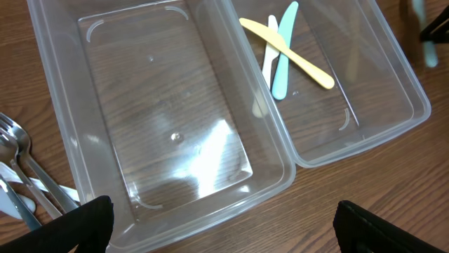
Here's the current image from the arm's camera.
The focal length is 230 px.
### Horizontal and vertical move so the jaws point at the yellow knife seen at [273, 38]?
Right: 7.4 centimetres and up: 4.1 centimetres.

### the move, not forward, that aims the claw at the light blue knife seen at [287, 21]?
Right: 9.9 centimetres and up: 6.4 centimetres.

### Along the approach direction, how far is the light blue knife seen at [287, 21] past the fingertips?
33.2 centimetres.

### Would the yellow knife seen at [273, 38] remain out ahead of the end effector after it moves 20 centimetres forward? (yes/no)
Yes.

